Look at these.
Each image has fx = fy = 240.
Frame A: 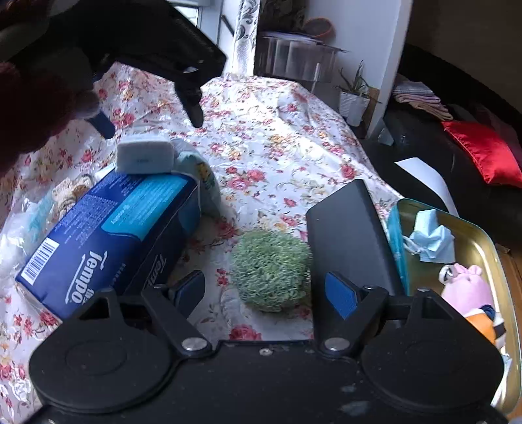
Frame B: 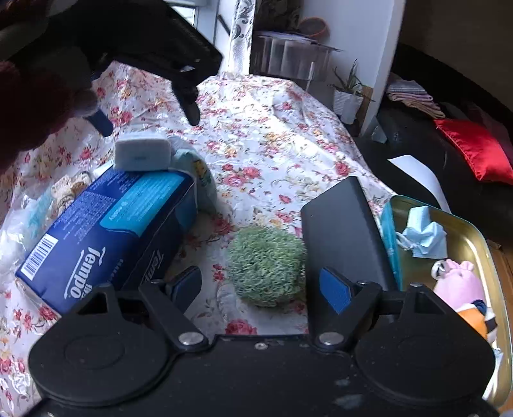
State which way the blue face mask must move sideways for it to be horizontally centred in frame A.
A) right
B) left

B) left

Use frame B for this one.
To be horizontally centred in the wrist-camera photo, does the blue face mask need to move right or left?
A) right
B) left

B) left

